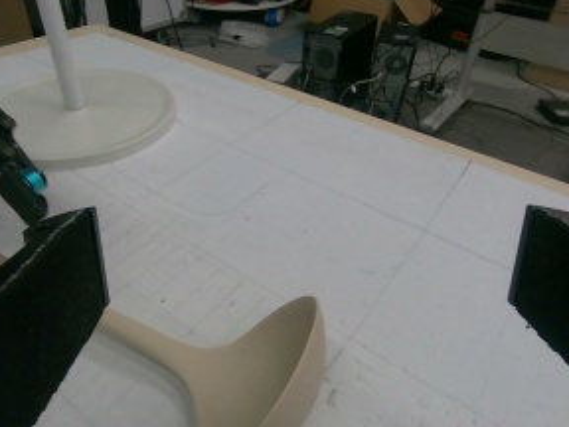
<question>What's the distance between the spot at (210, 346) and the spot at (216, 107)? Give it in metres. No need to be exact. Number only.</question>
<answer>0.31</answer>
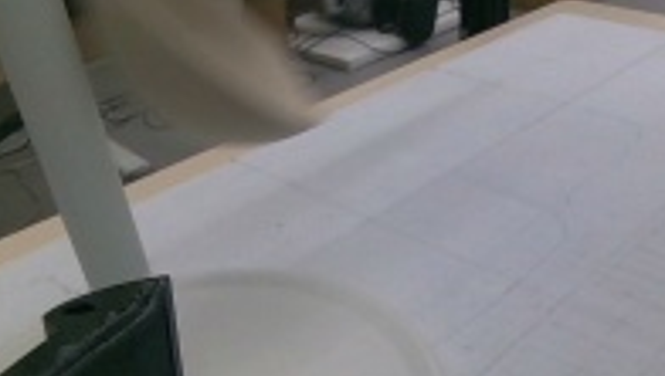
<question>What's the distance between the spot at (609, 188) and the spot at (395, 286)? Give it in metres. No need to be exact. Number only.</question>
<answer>0.15</answer>
